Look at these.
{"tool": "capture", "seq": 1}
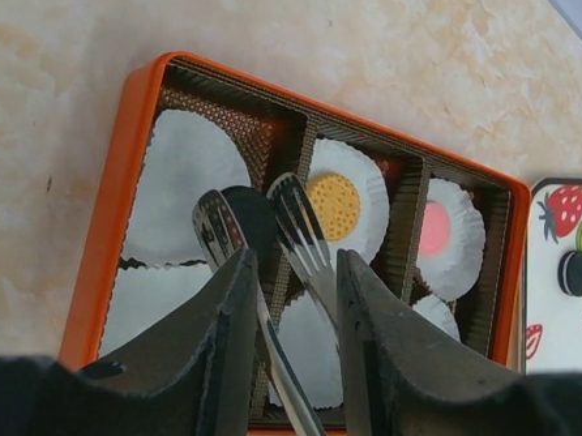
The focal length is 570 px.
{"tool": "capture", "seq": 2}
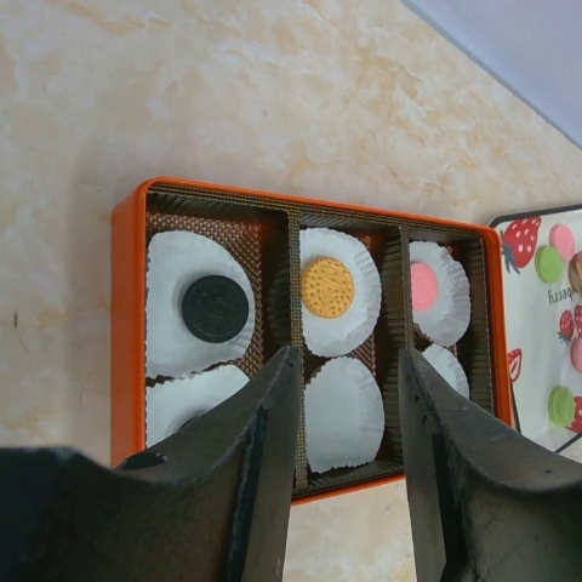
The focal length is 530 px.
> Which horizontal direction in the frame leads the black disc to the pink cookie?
right
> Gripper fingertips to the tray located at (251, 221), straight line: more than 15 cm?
yep
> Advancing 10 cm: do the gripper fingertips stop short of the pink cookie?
yep
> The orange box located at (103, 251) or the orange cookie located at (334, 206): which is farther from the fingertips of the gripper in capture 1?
orange cookie
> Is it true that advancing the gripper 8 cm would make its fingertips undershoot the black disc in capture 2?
yep
